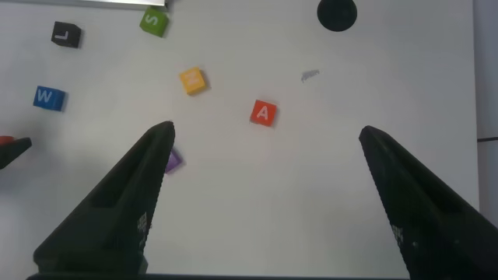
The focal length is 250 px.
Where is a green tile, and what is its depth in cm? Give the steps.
Pixel: (154, 19)
Edges: (143, 17), (165, 26)
Span in the image = √((165 − 143)² + (26 − 17)²) = 24 px
Real span ≈ 3.2 cm
Depth = focal length × real span ÷ span in the image = 250 × 3.2 ÷ 24 = 33.3 cm
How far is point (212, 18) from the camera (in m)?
0.369
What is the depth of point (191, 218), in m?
0.351
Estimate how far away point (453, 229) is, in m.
0.071
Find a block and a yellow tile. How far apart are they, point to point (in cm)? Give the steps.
Block: pixel (49, 96), depth ≈ 34.8 cm
Yellow tile: pixel (191, 77), depth ≈ 34.7 cm
Difference in the image plane ≈ 20.0 cm
Depth difference = 34.8 − 34.7 = 0.1 cm
Distance = √(difference in the image plane² + depth difference²) = √(20.0² + 0.1²) = 20.0 cm
